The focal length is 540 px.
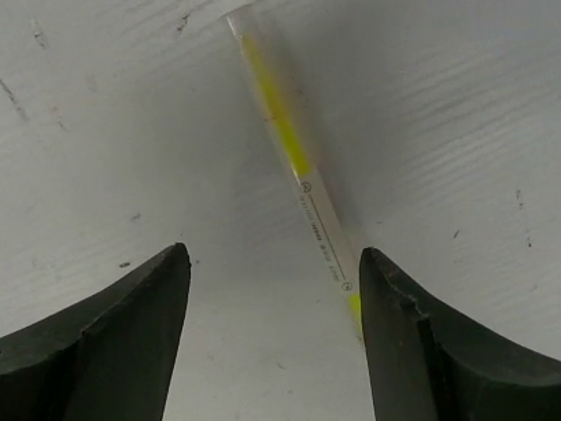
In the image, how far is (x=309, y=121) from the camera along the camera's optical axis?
172 mm

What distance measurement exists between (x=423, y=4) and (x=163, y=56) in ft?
0.261

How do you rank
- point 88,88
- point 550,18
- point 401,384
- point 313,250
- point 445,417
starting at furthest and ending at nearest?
point 313,250
point 88,88
point 550,18
point 401,384
point 445,417

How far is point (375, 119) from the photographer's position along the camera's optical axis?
0.556 feet

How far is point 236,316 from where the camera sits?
211 millimetres

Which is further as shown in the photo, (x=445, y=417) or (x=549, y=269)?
(x=549, y=269)

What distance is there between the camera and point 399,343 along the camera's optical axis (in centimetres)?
9.5

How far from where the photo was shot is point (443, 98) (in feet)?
0.539

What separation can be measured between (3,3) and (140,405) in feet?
0.423

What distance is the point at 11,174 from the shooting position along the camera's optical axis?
19.1 centimetres

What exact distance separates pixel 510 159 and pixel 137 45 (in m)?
0.124

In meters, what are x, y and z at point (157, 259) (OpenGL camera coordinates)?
(-0.031, -0.012, -0.136)

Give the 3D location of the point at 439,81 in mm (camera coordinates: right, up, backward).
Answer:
(49, 40, -162)

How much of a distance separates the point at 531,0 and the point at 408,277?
9.1 centimetres

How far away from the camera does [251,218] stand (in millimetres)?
190

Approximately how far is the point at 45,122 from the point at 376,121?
0.109 m

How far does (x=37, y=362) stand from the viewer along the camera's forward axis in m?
0.073

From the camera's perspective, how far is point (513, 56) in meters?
0.157

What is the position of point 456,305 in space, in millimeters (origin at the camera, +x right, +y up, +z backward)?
(66, -35, -199)

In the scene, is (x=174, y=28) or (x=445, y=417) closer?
(x=445, y=417)

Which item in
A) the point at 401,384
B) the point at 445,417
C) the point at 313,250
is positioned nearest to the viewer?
the point at 445,417

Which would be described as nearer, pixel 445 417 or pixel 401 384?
pixel 445 417

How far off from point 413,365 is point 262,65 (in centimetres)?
10.9
